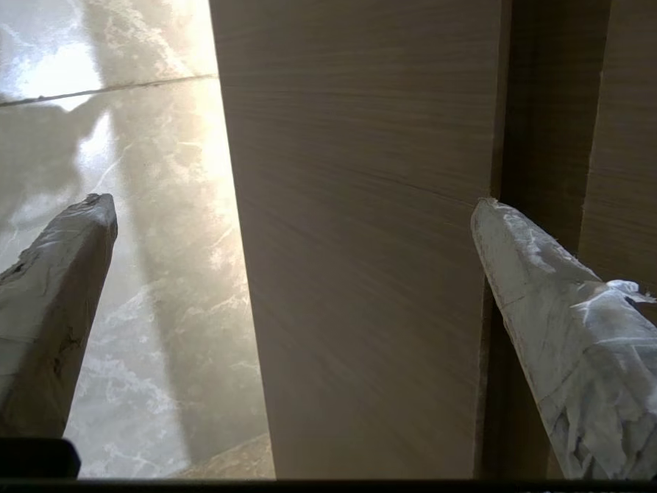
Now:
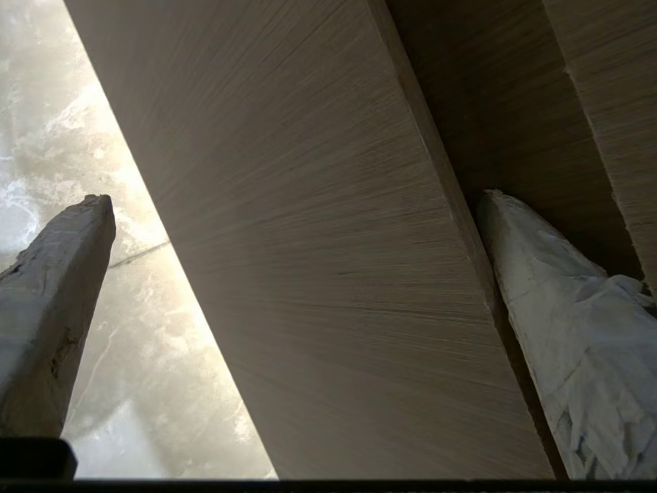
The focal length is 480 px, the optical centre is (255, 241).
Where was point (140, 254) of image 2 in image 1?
[169, 81]
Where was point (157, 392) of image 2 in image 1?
[154, 209]
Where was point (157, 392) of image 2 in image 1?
[153, 209]
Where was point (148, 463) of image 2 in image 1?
[132, 264]
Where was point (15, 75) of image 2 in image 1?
out of view
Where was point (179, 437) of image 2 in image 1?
[163, 250]
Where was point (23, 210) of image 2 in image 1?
[70, 3]
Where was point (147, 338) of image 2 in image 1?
[156, 159]
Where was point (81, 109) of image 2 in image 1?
out of view
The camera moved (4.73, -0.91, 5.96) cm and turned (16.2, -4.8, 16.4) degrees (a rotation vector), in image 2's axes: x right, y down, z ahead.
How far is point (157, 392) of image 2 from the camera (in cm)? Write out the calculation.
Match in image 1: (154, 209)
Lens distortion: small
With the camera's turn undone = (154, 209) rotated by (-16.2, 4.8, -16.4) degrees = (207, 369)
Shift in x = 207 - 157 = 50 px
Pixels from centre = 207 - 255 = -48 px
Depth = (focal length · move right - pixels from centre · move ahead) / shift = (480 · 4.73 - (-48) · 5.96) / 50 = (2270.4 - (-286.08)) / 50 = 2556.48 / 50 = 51.1 cm
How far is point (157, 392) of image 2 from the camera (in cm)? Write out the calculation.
Match in image 1: (153, 209)
Lens distortion: small
With the camera's turn undone = (153, 209) rotated by (-16.2, 4.8, -16.4) degrees = (206, 369)
Shift in x = 206 - 157 = 49 px
Pixels from centre = 206 - 255 = -49 px
Depth = (focal length · move right - pixels from centre · move ahead) / shift = (480 · 4.73 - (-49) · 5.96) / 49 = (2270.4 - (-292.04)) / 49 = 2562.44 / 49 = 52.3 cm
